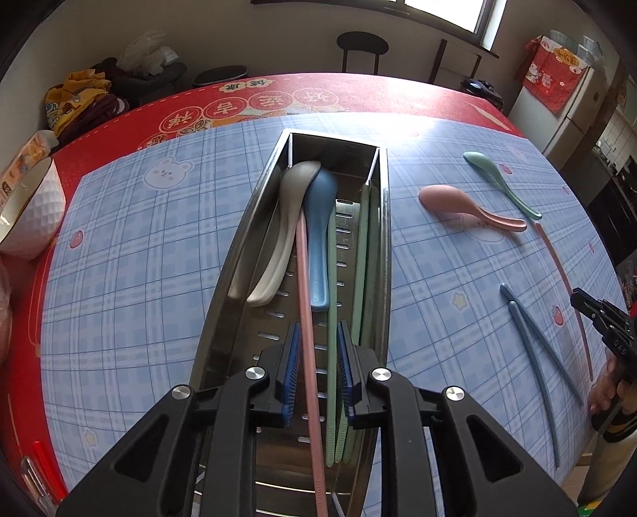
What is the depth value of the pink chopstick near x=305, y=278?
From the look of it, the pink chopstick near x=305, y=278 is 16.1 centimetres from the camera.
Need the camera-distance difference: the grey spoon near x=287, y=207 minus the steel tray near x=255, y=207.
Along the viewing axis, the grey spoon near x=287, y=207 lies beyond the steel tray near x=255, y=207 by 3.4 centimetres.
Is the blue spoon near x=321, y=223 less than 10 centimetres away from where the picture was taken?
no
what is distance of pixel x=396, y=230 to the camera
Relative to the camera, pixel x=396, y=230 sits at a depth of 20.5 centimetres.
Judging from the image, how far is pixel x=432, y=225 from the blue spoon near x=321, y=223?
Pixel x=432, y=225 and the blue spoon near x=321, y=223 are 10.9 centimetres apart.
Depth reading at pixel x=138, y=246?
Seen from the camera, pixel x=138, y=246 lies at a depth of 17.8 centimetres.
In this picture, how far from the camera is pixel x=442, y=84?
The scene depth at pixel x=442, y=84 is 108.3 centimetres.
